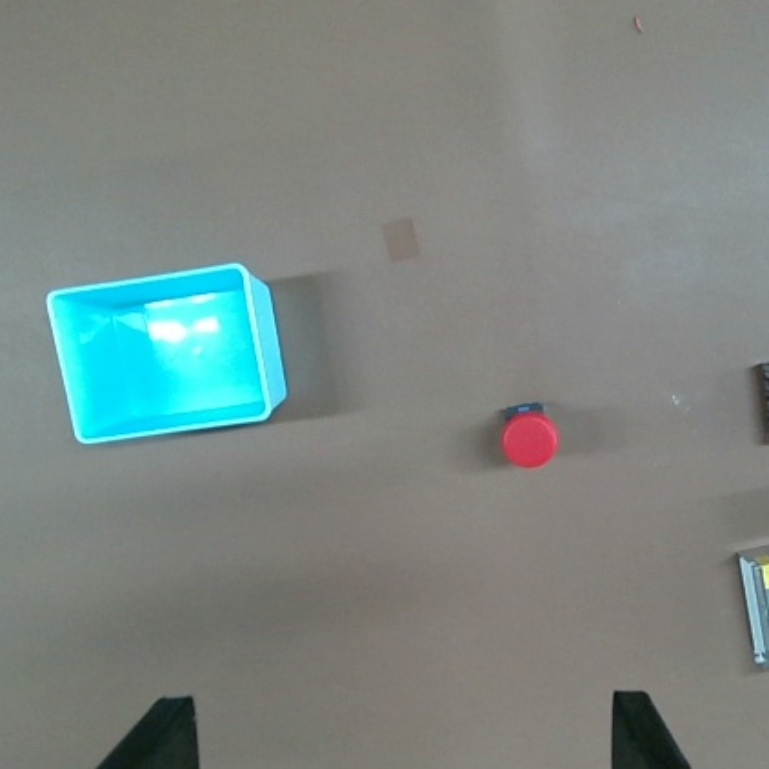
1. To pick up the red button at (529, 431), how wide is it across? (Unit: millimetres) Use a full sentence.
The real width of the red button at (529, 431) is roughly 39 millimetres.
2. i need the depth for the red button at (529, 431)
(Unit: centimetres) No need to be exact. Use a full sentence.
The estimated depth of the red button at (529, 431) from the camera is 49 centimetres.
